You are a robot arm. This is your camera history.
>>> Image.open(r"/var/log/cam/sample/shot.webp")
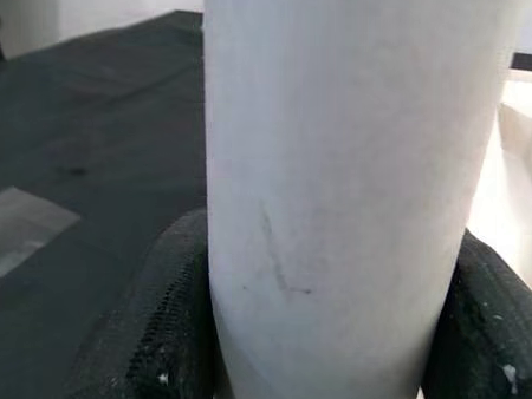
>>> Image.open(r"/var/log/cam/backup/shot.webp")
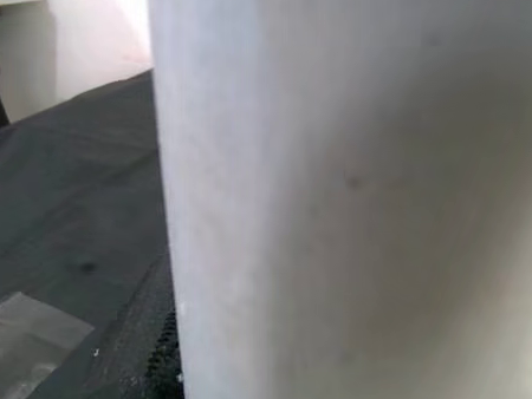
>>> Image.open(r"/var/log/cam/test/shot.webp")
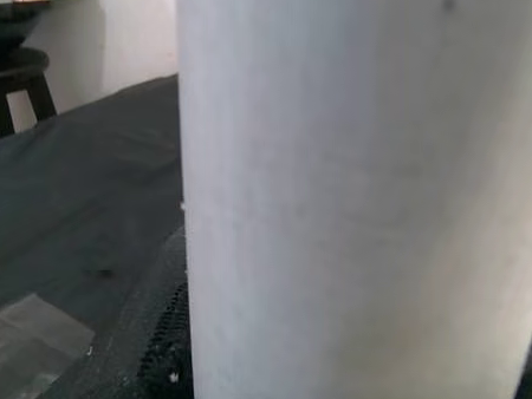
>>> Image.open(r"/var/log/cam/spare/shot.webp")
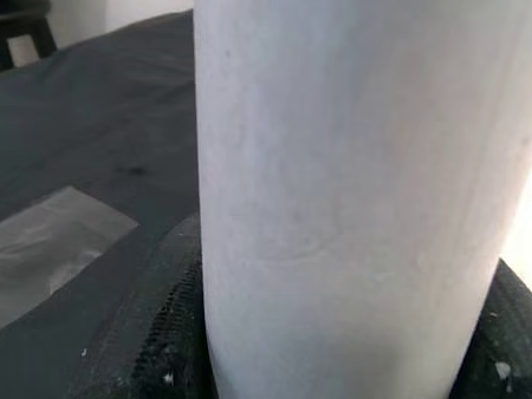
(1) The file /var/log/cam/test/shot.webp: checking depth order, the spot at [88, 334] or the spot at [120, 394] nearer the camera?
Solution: The spot at [120, 394].
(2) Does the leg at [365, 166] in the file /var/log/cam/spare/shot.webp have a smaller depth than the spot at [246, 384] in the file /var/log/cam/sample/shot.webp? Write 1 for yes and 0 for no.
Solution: 1
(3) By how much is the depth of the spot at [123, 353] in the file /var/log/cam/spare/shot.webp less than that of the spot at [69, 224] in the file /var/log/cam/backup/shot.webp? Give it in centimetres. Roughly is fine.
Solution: 24 centimetres.
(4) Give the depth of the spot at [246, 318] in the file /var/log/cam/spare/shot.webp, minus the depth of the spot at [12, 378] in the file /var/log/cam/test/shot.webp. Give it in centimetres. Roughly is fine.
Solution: -15 centimetres.
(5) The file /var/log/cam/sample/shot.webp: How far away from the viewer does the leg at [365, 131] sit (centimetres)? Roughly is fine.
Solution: 5 centimetres.
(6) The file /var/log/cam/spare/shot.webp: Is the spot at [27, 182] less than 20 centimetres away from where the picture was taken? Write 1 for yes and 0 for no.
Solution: 0
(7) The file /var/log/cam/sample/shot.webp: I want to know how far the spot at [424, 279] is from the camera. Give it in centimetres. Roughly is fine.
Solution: 6 centimetres.
